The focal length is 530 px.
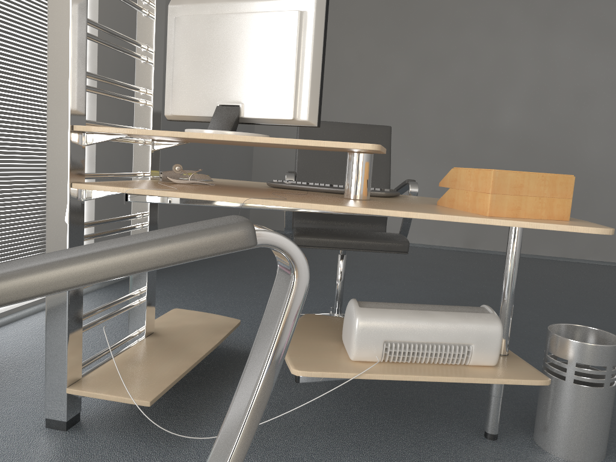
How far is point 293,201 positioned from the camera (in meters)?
1.37

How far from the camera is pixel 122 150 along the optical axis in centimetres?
333

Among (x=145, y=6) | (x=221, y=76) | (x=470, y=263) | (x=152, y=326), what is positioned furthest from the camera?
(x=470, y=263)

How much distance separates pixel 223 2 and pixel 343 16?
4516 millimetres

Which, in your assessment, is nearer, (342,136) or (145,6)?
(145,6)

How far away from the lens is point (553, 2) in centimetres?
531

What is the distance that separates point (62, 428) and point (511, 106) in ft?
17.0

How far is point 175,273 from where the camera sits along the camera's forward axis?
12.2 ft

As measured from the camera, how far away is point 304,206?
1.35 metres

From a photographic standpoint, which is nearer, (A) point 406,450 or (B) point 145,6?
(A) point 406,450

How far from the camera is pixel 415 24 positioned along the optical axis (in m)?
5.58

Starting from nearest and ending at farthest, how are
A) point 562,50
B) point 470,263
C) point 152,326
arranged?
point 152,326
point 470,263
point 562,50

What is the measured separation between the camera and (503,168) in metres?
5.57

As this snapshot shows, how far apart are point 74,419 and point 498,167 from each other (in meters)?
4.96

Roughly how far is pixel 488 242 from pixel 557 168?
1018 millimetres

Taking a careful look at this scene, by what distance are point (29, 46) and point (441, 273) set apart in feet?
10.8

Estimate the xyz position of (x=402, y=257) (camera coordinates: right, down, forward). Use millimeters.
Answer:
(899, 248, 5060)

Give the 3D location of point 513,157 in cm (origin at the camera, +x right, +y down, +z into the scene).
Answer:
(213, -77, 554)

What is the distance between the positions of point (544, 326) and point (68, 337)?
254 centimetres

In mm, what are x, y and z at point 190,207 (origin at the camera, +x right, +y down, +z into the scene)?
(-982, -193, 4455)

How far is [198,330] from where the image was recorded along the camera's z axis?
2.13 m

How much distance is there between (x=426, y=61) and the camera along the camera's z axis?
5.60 m

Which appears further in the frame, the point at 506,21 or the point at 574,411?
the point at 506,21
